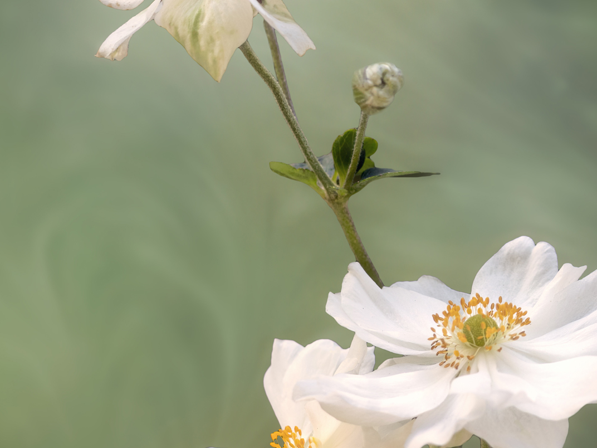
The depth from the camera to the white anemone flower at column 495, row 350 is 0.223 metres.
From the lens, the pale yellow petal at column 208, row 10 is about 0.216 metres away.
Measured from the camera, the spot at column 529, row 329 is 0.231 metres away.
